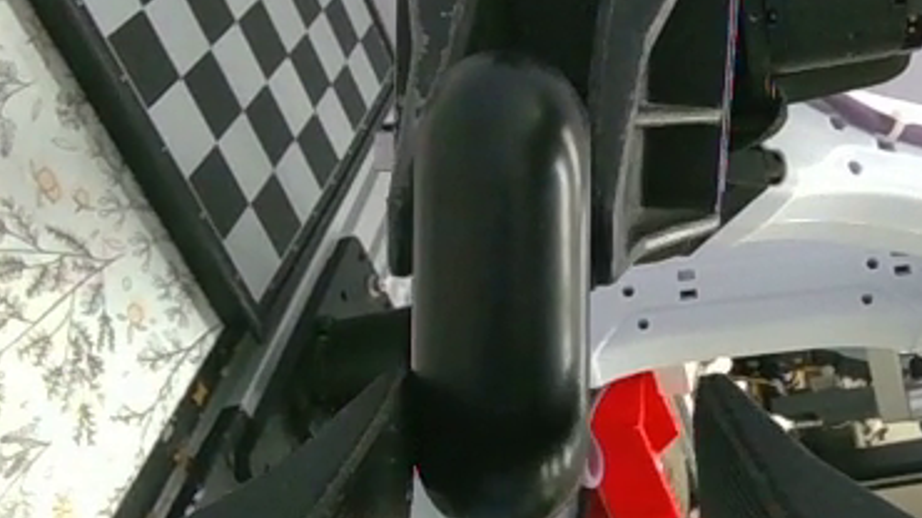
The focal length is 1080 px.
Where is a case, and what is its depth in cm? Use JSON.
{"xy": [499, 290], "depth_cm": 13.4}
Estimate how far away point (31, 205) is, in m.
0.418
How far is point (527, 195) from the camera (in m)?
0.134
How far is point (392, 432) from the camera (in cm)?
12.4
